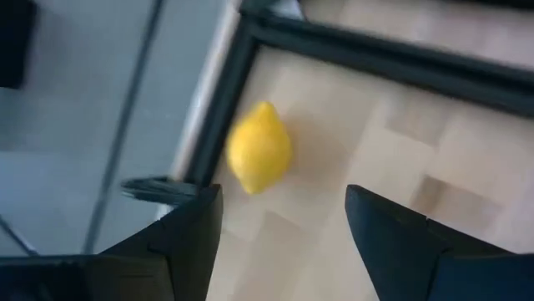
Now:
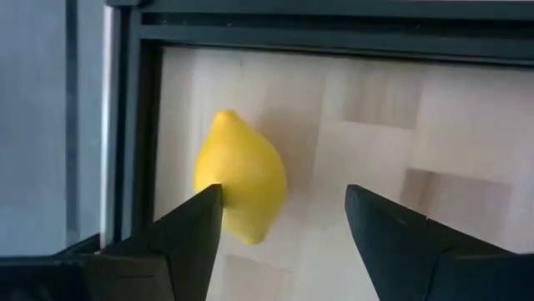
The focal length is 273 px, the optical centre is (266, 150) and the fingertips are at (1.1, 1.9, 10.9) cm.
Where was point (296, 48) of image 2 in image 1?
[363, 68]
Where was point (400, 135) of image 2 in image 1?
[423, 149]
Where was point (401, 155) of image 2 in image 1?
[422, 164]
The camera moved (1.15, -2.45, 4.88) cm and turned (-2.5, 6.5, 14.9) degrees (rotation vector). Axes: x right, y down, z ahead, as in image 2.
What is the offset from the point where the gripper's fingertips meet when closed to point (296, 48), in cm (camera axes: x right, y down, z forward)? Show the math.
In image 1: (363, 68)
Lens distortion: small
With the camera's turn undone = (363, 68) rotated by (2.5, -6.5, -14.9) degrees = (306, 39)
Disparity in x = 306 - 296 = 10 px
Pixels from centre = 306 - 266 = 40 px
Depth = (focal length × move right - pixels from centre × move ahead) / disparity = (273 × 1.15 - 40 × 4.88) / 10 = (313.95 - 195.2) / 10 = 118.75 / 10 = 11.9 cm
Right of the camera = (x - centre x) × depth / focal length = (296 - 266) × 11.9 / 273 = 1.3 cm
Down from the camera = (y - centre y) × depth / focal length = (48 - 150) × 11.9 / 273 = -4.4 cm
From the fingertips = (right, down, depth) - fingertips = (1.3, -4.4, 11.9) - (1.1, 1.9, 10.9) = (0.2, -6.3, 1.0) cm
Between the fingers? no
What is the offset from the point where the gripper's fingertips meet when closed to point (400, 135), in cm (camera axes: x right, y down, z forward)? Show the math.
In image 1: (423, 149)
Lens distortion: small
With the camera's turn undone = (423, 149) rotated by (2.5, -6.5, -14.9) degrees = (378, 103)
Disparity in y = 103 - 135 = -32 px
Pixels from centre = 103 - 150 = -47 px
Depth = (focal length × move down - pixels from centre × move ahead) / disparity = (273 × (-2.45) - (-47) × 4.88) / (-32) = (-668.85 - (-229.36)) / (-32) = -439.49 / (-32) = 13.7 cm
Right of the camera = (x - centre x) × depth / focal length = (400 - 266) × 13.7 / 273 = 6.7 cm
Down from the camera = (y - centre y) × depth / focal length = (135 - 150) × 13.7 / 273 = -0.8 cm
From the fingertips = (right, down, depth) - fingertips = (6.7, -0.8, 13.7) - (1.1, 1.9, 10.9) = (5.6, -2.7, 2.8) cm
Between the fingers? no
